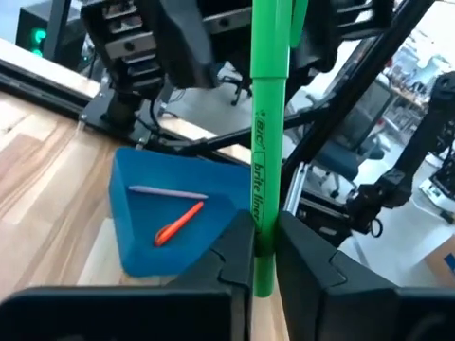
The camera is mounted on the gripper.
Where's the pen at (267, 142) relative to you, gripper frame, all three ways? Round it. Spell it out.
Zero centimetres left, three centimetres up, zero centimetres back.

